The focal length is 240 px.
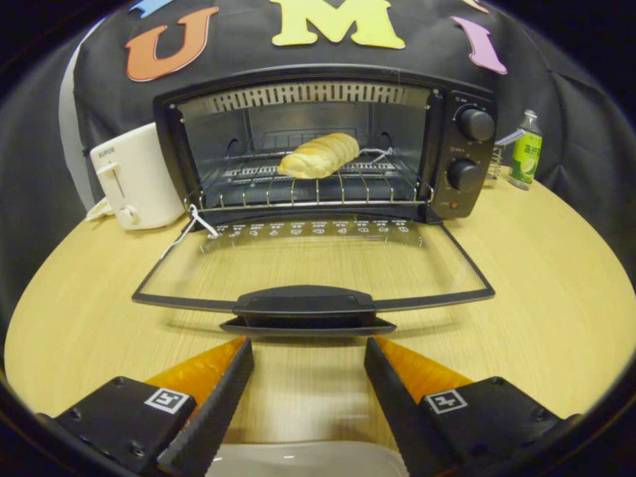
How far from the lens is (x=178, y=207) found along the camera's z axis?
0.27m

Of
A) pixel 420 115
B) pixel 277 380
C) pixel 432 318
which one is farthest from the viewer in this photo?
pixel 420 115

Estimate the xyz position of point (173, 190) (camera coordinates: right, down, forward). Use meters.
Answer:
(-0.181, -0.072, 0.255)

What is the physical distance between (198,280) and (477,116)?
1.009 ft

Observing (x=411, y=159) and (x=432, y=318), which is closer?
(x=432, y=318)

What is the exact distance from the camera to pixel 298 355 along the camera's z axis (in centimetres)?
13.6

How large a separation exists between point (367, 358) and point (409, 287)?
0.08 meters

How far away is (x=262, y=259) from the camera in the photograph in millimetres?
218

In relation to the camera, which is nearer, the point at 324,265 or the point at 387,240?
the point at 324,265

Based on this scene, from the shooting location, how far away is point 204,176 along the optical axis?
9.59 inches

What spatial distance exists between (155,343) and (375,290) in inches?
7.27

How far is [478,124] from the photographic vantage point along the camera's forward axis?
0.500 feet

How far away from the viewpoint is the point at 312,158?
0.20m

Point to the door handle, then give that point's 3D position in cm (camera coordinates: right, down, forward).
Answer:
(306, 307), at (-0.6, 4.2, 12.1)

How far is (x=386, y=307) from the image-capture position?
11.9cm

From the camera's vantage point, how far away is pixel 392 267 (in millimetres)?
202

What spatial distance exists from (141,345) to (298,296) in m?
0.15

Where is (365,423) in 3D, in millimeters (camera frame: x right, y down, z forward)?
(28, 119, 92)
